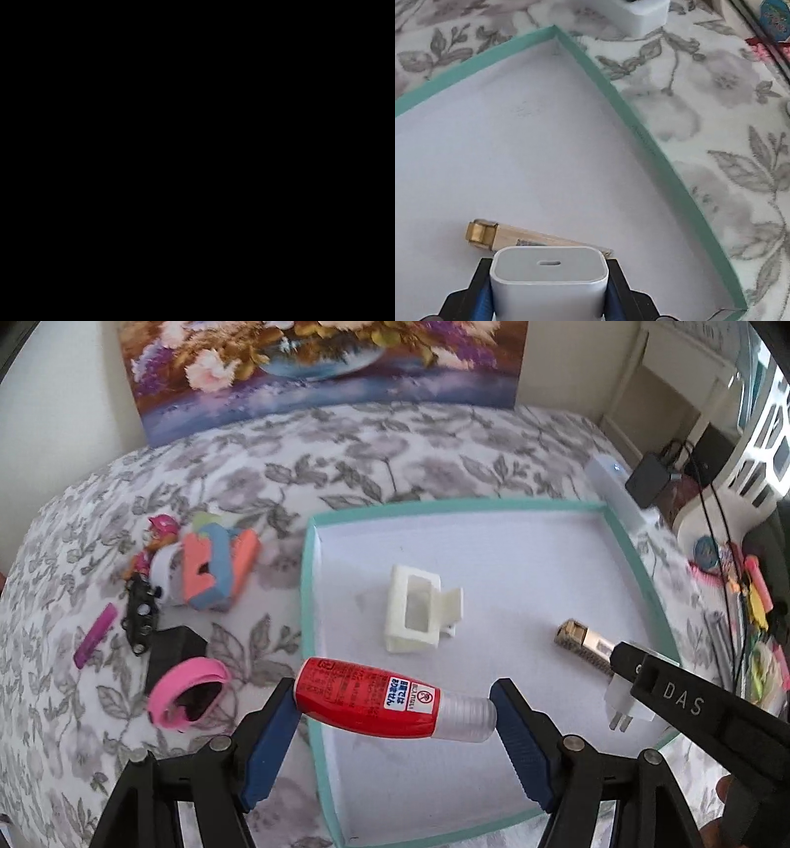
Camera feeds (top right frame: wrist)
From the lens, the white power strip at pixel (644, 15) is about 23.5 centimeters away.
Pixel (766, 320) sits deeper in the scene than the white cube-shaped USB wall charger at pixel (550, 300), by 6.5 centimeters.
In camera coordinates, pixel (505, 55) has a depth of 21.2 centimeters.
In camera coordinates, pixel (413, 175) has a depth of 19.1 centimeters.
